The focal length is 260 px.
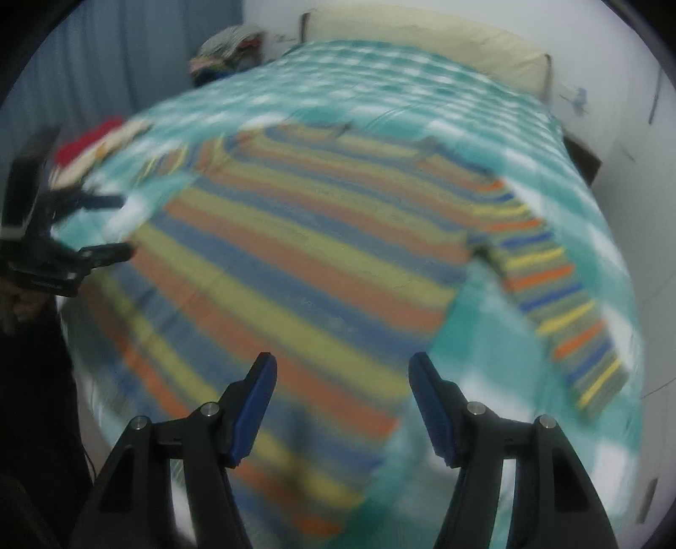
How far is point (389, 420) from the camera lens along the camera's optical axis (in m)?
0.155

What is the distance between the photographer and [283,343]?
18.4 centimetres

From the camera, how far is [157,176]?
0.339 metres

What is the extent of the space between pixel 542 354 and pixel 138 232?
46.7cm

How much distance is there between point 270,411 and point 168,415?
8.3 centimetres

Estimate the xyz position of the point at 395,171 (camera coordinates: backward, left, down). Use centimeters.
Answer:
(-33.3, -7.5, -16.9)

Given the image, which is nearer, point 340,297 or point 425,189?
point 340,297

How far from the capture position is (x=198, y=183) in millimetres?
309

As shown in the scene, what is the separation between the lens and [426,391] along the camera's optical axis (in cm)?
9.0

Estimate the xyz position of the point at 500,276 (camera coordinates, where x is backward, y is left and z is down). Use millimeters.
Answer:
(-229, -161, -16)

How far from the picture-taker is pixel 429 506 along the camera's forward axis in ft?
0.391

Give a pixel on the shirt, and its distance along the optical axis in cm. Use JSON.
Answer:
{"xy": [295, 253], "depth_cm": 23.4}

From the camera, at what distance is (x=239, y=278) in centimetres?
21.5

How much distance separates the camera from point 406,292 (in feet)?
0.695

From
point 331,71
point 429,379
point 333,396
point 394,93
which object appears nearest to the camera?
point 429,379

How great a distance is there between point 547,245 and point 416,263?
0.666 feet

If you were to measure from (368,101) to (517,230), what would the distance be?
59.6 centimetres

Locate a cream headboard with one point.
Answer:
(422, 33)

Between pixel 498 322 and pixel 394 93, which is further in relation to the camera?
pixel 394 93
